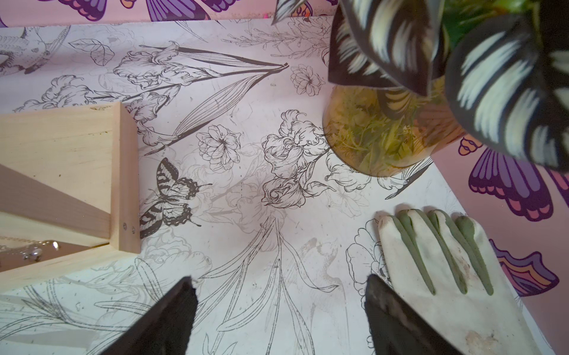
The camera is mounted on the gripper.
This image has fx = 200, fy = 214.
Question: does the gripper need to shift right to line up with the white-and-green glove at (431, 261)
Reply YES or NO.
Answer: YES.

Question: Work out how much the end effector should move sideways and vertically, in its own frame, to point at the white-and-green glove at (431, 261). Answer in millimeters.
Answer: right 169, down 93

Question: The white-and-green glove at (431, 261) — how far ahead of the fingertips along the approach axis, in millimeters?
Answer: 98

